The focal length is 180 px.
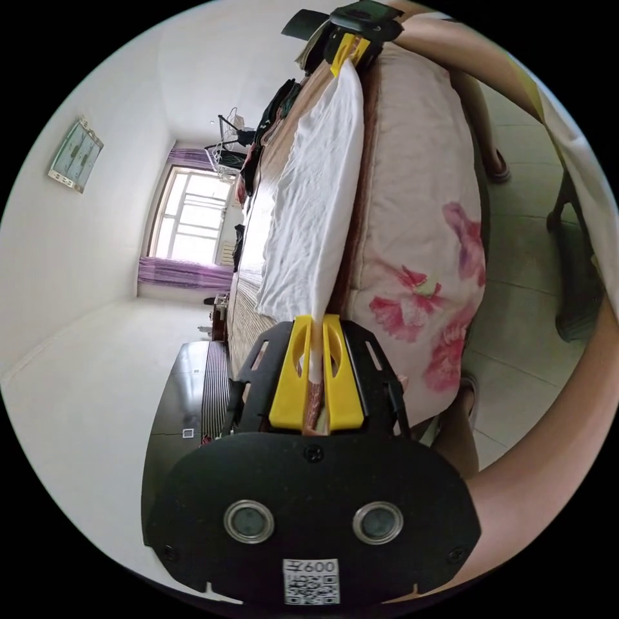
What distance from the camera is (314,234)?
0.273 metres

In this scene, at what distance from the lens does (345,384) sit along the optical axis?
76 mm

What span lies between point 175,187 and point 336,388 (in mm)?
5529

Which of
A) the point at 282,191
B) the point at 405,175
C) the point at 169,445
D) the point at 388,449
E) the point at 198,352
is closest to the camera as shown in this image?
the point at 388,449

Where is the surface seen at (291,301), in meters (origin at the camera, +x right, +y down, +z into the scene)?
(-0.038, -0.027, 0.320)

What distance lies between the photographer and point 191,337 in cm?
254.1

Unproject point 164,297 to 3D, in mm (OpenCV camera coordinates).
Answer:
(-3627, -462, 3625)

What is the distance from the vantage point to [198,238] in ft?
12.312

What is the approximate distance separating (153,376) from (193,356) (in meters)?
0.556

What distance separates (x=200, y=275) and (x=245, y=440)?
15.637 ft

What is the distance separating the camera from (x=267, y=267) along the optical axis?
49.8cm

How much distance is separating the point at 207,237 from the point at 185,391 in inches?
152.41

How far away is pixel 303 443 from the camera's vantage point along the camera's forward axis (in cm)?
4.9

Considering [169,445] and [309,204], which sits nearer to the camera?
[309,204]

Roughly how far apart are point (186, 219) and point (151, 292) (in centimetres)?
196.7

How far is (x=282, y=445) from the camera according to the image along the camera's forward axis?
48 millimetres

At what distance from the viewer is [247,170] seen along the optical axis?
3.991ft

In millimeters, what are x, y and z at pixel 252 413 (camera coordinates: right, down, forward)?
(-24, 38, 64)

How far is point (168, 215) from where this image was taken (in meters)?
3.228

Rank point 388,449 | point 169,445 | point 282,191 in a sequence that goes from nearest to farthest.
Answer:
point 388,449, point 282,191, point 169,445

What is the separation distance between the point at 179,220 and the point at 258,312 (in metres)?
4.789

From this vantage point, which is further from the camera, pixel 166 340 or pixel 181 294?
pixel 181 294

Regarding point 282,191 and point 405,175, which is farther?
point 282,191
